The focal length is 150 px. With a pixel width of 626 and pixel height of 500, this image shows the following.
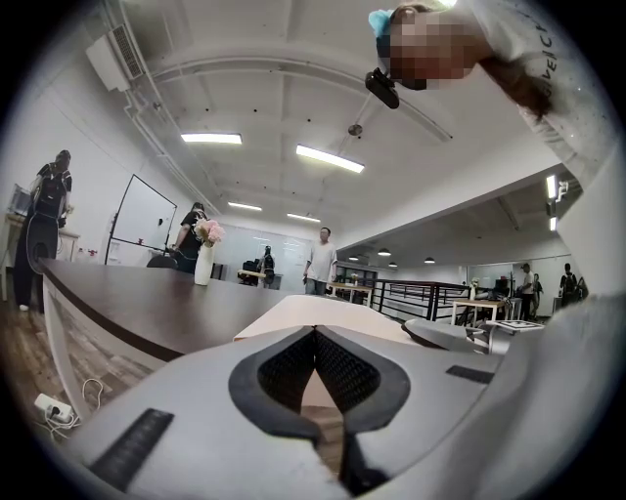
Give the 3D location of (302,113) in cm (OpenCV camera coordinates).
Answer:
(-23.1, -263.2, 223.4)

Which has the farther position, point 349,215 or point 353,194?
point 349,215

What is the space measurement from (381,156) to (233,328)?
3.977 metres

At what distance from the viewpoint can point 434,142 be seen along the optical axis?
6.810 ft

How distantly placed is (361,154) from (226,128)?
324.0cm

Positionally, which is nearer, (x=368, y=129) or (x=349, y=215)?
(x=368, y=129)

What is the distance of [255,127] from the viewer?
2.579 meters

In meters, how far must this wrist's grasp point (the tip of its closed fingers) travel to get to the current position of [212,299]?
0.503

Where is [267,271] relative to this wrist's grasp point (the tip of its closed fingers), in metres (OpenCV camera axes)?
(-1.236, 0.511, 3.612)

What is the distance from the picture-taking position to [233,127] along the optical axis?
8.328 feet

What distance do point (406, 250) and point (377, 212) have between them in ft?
12.881

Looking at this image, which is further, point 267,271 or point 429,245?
point 429,245

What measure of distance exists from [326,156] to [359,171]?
689 mm

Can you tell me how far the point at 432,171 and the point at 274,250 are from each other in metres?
5.667

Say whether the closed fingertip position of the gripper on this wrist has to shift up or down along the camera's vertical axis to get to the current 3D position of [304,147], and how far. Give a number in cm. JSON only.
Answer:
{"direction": "up", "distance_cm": 176.2}

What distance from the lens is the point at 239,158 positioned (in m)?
3.600

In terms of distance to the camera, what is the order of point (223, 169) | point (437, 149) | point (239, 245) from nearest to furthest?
point (437, 149)
point (223, 169)
point (239, 245)

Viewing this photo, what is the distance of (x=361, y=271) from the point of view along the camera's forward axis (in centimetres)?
714.6

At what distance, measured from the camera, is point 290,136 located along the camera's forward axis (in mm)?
2816

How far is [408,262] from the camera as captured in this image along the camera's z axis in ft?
21.873

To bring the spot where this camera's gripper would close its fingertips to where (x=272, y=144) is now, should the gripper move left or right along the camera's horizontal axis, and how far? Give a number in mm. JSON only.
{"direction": "left", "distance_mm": 1038}

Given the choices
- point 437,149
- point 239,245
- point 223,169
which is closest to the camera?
point 437,149

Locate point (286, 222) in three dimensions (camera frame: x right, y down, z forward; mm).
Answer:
(-1256, -1240, 6344)

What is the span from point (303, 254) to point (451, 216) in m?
6.088

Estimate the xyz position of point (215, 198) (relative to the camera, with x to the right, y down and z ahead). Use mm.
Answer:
(-4058, -2124, 5223)

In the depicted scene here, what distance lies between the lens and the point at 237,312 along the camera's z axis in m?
0.378

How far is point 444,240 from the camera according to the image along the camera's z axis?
5427 millimetres
